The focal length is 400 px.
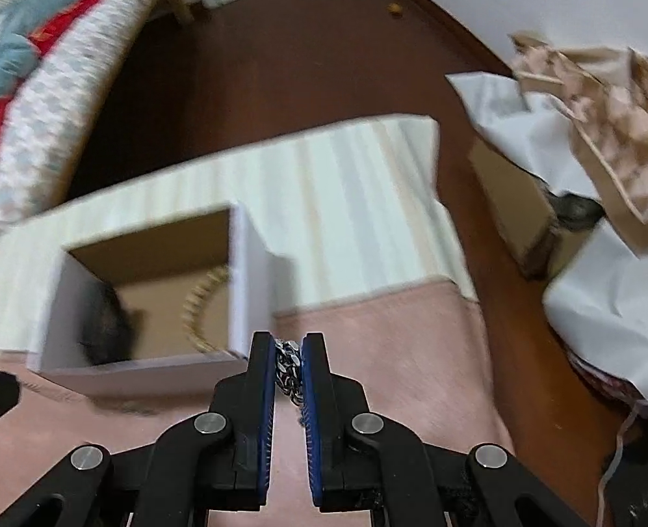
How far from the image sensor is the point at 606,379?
49.2cm

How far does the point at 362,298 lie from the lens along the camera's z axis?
0.993 feet

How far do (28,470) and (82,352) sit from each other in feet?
0.454

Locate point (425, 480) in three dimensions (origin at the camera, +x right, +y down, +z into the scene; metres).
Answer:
(0.018, 0.037, 0.060)

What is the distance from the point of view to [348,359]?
0.920ft

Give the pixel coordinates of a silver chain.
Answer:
(288, 373)

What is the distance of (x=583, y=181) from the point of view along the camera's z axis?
580mm

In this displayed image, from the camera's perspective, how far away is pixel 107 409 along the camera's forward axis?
287 millimetres

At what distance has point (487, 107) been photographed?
2.330ft

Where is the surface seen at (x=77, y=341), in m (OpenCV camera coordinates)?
(-0.211, 0.070, 0.295)

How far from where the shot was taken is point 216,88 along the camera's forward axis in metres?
1.343

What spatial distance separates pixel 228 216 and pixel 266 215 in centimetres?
7.4

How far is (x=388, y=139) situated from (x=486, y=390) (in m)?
0.256

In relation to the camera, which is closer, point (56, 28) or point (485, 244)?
point (485, 244)

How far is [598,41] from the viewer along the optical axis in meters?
0.562

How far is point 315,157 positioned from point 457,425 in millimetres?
281

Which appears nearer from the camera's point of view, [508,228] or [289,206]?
[289,206]

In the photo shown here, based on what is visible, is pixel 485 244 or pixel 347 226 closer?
pixel 347 226
